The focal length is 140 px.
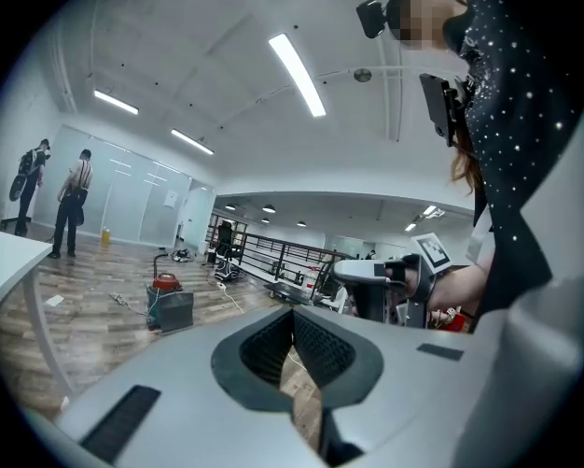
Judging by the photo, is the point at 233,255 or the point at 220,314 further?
the point at 233,255

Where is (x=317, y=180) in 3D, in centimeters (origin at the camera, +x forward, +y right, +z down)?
(294.6, 56.1, -116.7)

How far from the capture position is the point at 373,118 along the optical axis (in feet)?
6.872

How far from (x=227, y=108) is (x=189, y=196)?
3.554 metres

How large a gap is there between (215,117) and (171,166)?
1994 millimetres

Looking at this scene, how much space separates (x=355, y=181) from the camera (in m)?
2.541

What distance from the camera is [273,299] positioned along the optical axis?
7.306 feet

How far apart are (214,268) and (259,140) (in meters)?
3.752

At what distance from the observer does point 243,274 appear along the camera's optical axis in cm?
321.0

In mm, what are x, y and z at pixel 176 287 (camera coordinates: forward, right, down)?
(963, -983, 455)

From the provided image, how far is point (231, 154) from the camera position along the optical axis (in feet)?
14.680

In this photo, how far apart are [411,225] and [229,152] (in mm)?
7638

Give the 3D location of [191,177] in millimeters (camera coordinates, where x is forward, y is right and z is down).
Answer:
(3937, -3341, -1872)

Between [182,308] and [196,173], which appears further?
[196,173]

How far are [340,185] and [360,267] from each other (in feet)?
9.273

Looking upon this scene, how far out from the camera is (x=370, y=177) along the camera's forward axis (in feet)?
7.916

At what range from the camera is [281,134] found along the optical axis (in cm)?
328.0

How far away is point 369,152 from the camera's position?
2462 millimetres

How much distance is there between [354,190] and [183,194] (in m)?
4.938

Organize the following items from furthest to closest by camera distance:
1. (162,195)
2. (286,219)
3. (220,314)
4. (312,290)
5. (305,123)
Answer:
1. (286,219)
2. (162,195)
3. (305,123)
4. (312,290)
5. (220,314)

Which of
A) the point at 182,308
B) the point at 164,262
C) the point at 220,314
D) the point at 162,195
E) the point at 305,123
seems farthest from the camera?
the point at 162,195

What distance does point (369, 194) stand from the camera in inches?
94.64

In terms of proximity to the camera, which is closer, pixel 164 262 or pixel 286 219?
pixel 164 262
